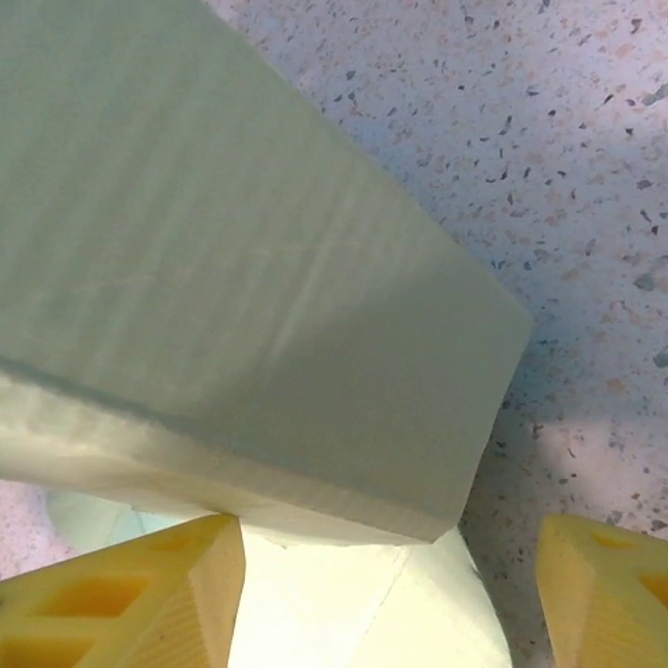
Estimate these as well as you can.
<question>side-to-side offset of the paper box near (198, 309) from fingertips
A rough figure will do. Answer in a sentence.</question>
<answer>The side offset from the fingertips to the paper box near (198, 309) works out to 1 inch to the left.</answer>
